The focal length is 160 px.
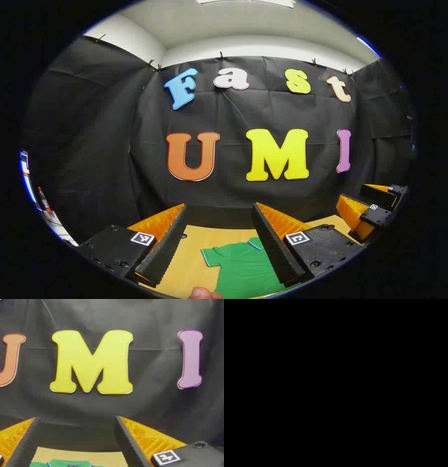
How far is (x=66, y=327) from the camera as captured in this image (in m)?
0.652

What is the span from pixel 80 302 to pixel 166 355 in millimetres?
499

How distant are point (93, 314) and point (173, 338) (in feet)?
1.341

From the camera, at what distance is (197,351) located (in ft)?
2.308

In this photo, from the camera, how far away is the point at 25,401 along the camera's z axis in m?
0.637

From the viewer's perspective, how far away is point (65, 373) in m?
0.658

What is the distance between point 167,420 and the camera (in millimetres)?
727

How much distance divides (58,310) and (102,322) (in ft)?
0.730

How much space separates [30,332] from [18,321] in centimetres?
10.0

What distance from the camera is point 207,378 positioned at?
71.9 centimetres

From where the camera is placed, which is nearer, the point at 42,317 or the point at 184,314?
the point at 42,317

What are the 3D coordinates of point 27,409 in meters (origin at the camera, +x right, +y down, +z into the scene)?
(-0.371, 0.154, 0.642)

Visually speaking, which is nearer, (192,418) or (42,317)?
(42,317)

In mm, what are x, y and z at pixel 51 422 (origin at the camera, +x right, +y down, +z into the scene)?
(-258, 215, 661)

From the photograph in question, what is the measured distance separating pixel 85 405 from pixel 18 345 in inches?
17.26

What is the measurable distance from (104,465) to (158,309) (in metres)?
0.852

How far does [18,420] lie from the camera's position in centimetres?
64.0

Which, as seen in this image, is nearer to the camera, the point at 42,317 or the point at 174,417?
the point at 42,317

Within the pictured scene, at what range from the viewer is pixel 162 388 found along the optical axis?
0.704 m

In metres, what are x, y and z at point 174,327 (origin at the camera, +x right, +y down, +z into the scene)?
(0.323, -0.284, 0.697)

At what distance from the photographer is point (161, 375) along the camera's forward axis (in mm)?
700
